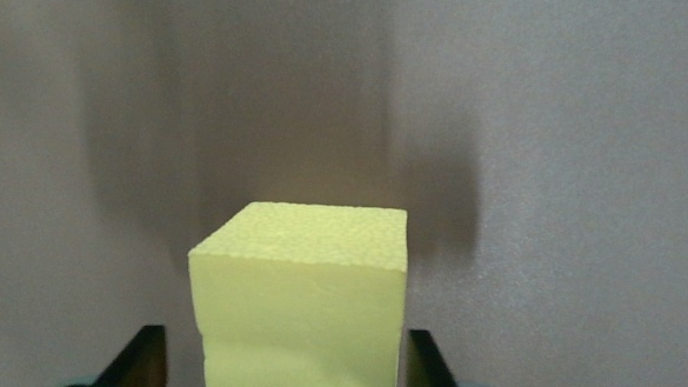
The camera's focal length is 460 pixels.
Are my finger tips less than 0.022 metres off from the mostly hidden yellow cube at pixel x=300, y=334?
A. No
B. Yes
A
